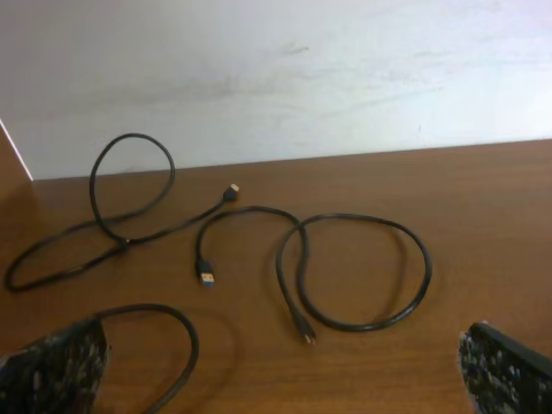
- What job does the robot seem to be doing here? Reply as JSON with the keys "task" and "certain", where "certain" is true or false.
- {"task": "possibly picking up or tidying cables on a table", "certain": false}
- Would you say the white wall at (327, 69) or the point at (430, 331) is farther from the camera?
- the white wall at (327, 69)
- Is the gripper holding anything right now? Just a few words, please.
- Nothing that can be seen
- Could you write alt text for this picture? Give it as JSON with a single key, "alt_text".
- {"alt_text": "Black cables lying in loose loops on a brown wooden surface in front of a white wall, with dark gripper fingers at the lower corners."}
